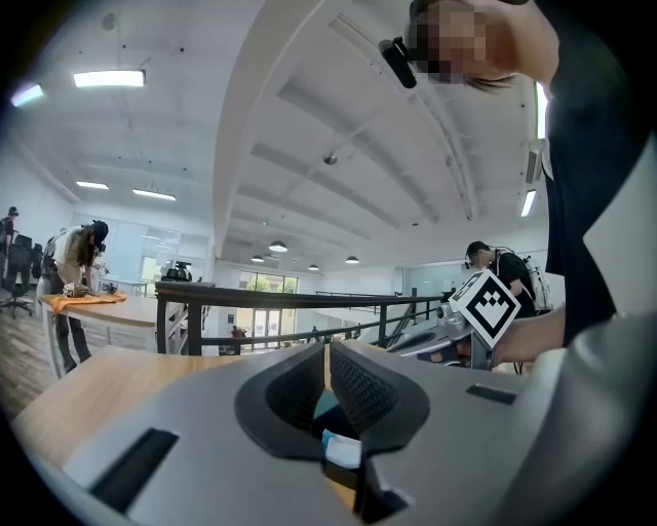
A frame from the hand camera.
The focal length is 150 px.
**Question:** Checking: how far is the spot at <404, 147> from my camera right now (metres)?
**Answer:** 2.43 metres.

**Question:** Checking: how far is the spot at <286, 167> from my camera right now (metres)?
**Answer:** 3.13 metres.

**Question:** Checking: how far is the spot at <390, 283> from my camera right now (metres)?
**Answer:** 6.53 metres.

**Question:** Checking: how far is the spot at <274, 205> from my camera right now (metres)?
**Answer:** 4.68 metres.

